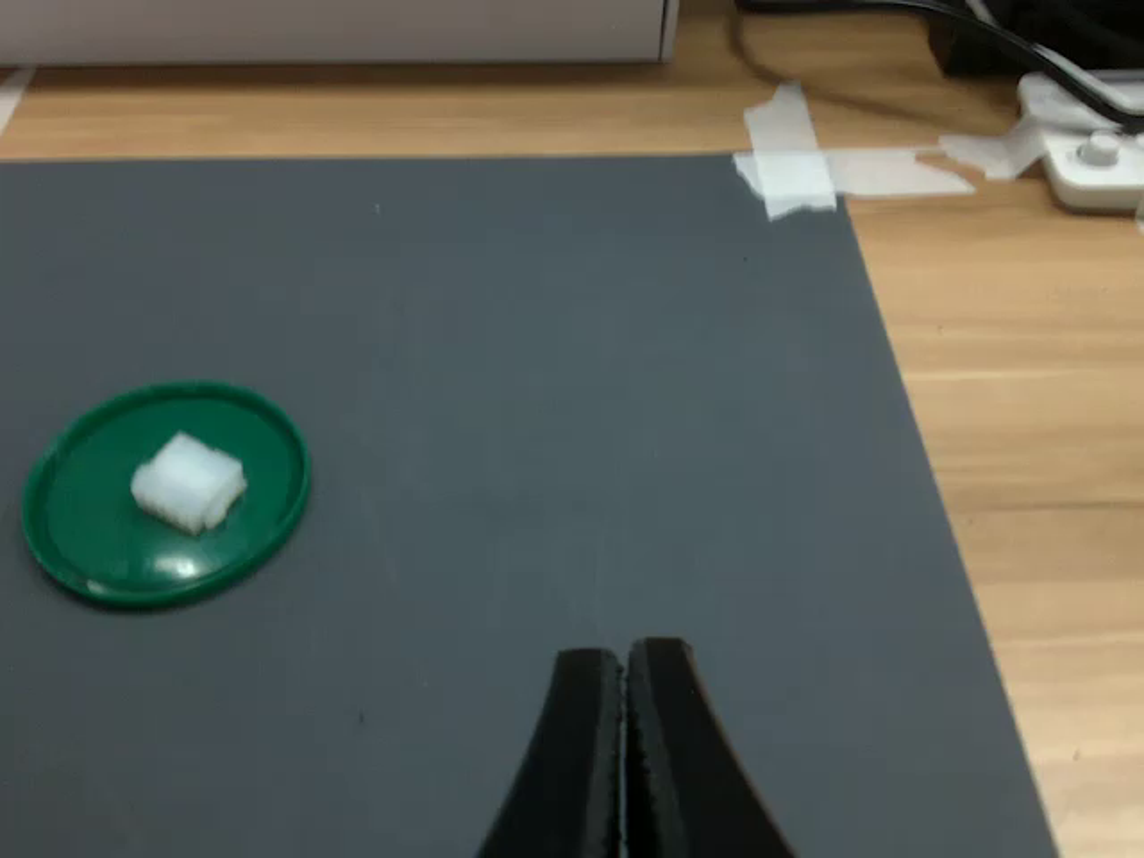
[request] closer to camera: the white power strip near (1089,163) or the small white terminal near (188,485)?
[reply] the small white terminal
